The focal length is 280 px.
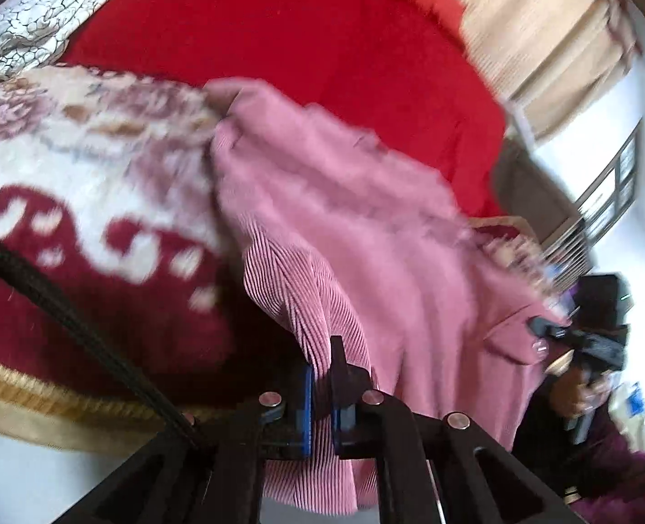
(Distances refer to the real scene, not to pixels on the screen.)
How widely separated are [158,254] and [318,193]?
0.160 m

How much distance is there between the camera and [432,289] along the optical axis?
0.836 ft

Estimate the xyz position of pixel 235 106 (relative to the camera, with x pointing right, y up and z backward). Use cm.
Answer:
(-8.0, 14.5, -22.1)

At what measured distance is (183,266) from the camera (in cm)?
14.0

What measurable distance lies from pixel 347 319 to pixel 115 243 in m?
0.135

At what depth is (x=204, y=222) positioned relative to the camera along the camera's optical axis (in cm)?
16.6

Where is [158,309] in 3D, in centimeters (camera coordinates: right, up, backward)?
(-8.2, -2.3, -12.0)

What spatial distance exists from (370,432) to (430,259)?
0.257 metres

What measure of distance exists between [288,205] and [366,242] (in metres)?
0.082

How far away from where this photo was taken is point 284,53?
446 mm

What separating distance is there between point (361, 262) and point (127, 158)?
20.4 centimetres

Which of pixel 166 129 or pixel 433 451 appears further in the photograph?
pixel 166 129

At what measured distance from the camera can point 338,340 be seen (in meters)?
0.115

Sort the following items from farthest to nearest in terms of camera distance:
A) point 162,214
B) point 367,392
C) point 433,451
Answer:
point 162,214, point 367,392, point 433,451

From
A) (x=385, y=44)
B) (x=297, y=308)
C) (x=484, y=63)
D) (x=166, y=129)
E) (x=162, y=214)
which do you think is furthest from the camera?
(x=484, y=63)

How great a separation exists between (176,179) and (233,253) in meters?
0.076

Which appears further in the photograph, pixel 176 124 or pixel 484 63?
pixel 484 63

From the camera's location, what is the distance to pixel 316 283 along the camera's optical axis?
0.424ft

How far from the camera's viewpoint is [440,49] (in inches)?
23.12

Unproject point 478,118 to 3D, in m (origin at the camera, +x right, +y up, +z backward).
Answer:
(0.517, 0.478, -0.731)

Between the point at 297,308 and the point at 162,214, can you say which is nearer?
the point at 297,308

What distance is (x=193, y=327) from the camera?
4.88 inches

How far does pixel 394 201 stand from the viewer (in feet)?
1.015
